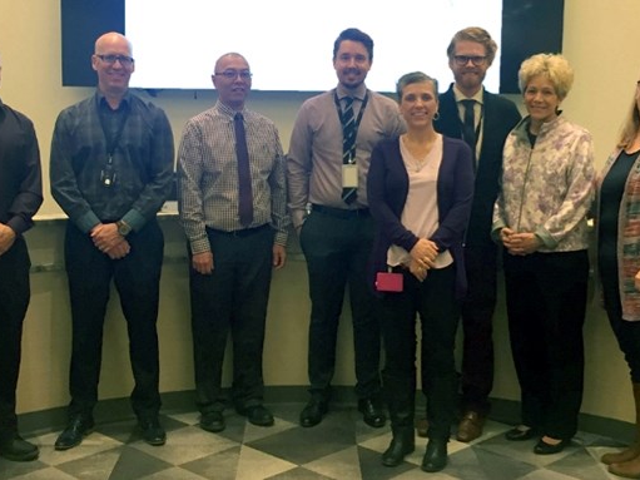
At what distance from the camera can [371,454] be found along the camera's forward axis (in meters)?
3.25

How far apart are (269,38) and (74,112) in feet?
5.81

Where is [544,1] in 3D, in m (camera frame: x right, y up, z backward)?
(1.34, 1.42, -4.59)

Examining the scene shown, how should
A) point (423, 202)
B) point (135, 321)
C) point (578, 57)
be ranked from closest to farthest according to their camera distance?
point (423, 202)
point (135, 321)
point (578, 57)

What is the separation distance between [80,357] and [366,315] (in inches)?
48.9

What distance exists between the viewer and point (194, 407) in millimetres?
3877

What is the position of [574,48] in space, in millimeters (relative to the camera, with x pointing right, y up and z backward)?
(1551, 1171, -4680)

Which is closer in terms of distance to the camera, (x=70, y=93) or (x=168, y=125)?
(x=168, y=125)

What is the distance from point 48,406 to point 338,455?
1336mm

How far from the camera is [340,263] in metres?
3.52

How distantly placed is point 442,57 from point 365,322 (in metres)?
2.04

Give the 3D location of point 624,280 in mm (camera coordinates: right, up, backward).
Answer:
(1108, -146, -2780)

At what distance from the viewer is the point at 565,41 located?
4688 millimetres

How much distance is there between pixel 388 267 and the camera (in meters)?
2.94

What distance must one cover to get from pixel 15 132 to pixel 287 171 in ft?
3.74

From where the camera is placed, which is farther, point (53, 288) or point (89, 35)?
point (89, 35)

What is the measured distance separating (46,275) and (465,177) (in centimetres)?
187

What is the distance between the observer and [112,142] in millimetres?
3341

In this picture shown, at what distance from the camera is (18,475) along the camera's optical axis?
10.2 feet

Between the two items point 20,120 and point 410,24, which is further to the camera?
point 410,24

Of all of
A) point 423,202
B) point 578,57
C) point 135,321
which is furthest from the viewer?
point 578,57

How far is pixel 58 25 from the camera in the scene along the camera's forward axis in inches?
189

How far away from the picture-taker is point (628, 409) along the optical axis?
10.9ft
